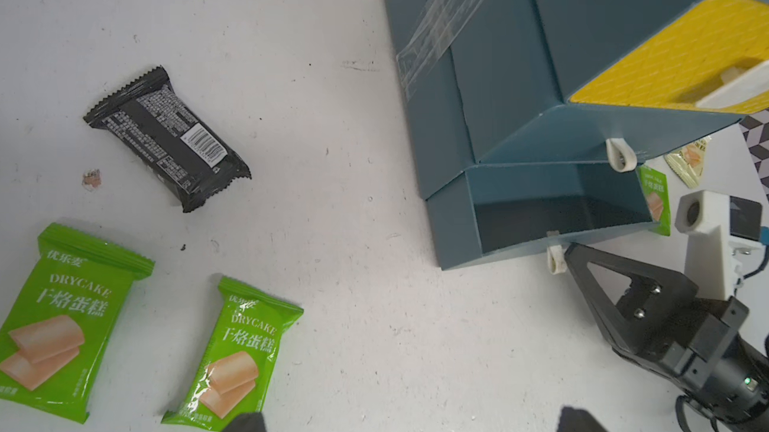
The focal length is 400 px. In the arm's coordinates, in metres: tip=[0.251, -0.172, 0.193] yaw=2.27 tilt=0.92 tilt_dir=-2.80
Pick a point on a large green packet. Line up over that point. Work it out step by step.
Large green packet: at (55, 325)
Going straight down, the gripper lands at: (255, 369)
Gap right in the picture ≈ -0.103 m
Gap up in the picture ≈ 0.021 m
Picture right, in the arm's axes = (cos(yaw), sin(yaw)) = (cos(2.27), sin(2.27)) = (-0.644, 0.765)
Picture up, in the arm's axes = (-sin(yaw), cos(yaw)) = (-0.765, -0.644)
Move = gap right × picture right + gap up × picture up = -0.103 × (-0.644, 0.765) + 0.021 × (-0.765, -0.644) = (0.050, -0.092) m
Target = tip + move = (0.251, -0.172) + (0.050, -0.092) = (0.301, -0.264) m
Distance to move = √(0.050² + (-0.092)²) = 0.105 m
Lined up before moving (within 0.02 m)? 0.105 ≥ 0.02, so no
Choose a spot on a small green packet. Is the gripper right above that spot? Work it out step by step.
Small green packet: at (233, 355)
Going straight down, the gripper lands at: (255, 369)
Gap right in the picture ≈ -0.013 m
Gap up in the picture ≈ 0.007 m
Picture right, in the arm's axes = (cos(yaw), sin(yaw)) = (cos(2.27), sin(2.27)) = (-0.644, 0.765)
Picture up, in the arm's axes = (-sin(yaw), cos(yaw)) = (-0.765, -0.644)
Move = gap right × picture right + gap up × picture up = -0.013 × (-0.644, 0.765) + 0.007 × (-0.765, -0.644) = (0.003, -0.014) m
Target = tip + move = (0.251, -0.172) + (0.003, -0.014) = (0.254, -0.186) m
Distance to move = √(0.003² + (-0.014)²) = 0.014 m
Lined up (within 0.02 m)? 0.014 < 0.02, so yes
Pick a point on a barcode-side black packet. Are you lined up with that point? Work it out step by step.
Barcode-side black packet: at (167, 139)
Going straight down, the gripper lands at: (255, 369)
Gap right in the picture ≈ -0.069 m
Gap up in the picture ≈ 0.126 m
Picture right, in the arm's axes = (cos(yaw), sin(yaw)) = (cos(2.27), sin(2.27)) = (-0.644, 0.765)
Picture up, in the arm's axes = (-sin(yaw), cos(yaw)) = (-0.765, -0.644)
Move = gap right × picture right + gap up × picture up = -0.069 × (-0.644, 0.765) + 0.126 × (-0.765, -0.644) = (-0.052, -0.134) m
Target = tip + move = (0.251, -0.172) + (-0.052, -0.134) = (0.199, -0.306) m
Distance to move = √((-0.052)² + (-0.134)²) = 0.144 m
Lined up (within 0.02 m)? 0.144 ≥ 0.02, so no
